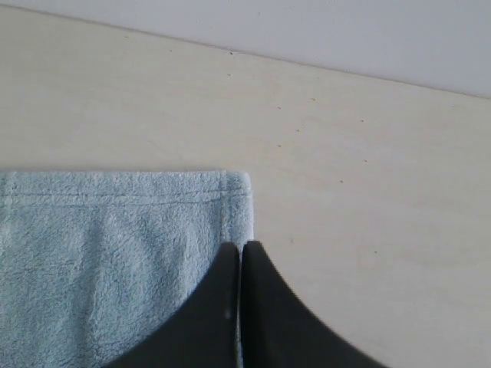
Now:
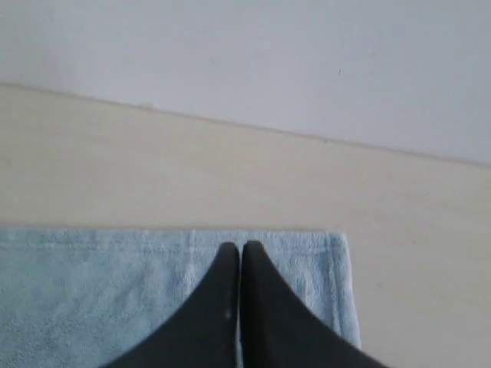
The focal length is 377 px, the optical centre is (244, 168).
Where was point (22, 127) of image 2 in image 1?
out of view
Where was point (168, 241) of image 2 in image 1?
out of view
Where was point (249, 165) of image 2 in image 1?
[115, 76]
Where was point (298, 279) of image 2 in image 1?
[176, 237]
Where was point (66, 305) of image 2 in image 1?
out of view
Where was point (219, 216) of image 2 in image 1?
[59, 150]
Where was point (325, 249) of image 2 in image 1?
[220, 194]
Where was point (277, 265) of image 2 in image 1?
[148, 220]
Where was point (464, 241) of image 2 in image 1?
[401, 178]
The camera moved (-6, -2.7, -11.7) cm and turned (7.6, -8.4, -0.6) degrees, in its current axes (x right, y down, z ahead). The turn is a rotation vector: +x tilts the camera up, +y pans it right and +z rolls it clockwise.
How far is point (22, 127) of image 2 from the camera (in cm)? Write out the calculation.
Match in image 1: out of view, so can't triangulate
Depth by eye ≈ 44.0 cm
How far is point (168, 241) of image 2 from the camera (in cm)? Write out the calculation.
Match in image 1: out of view, so can't triangulate
Depth by eye ≈ 37.3 cm
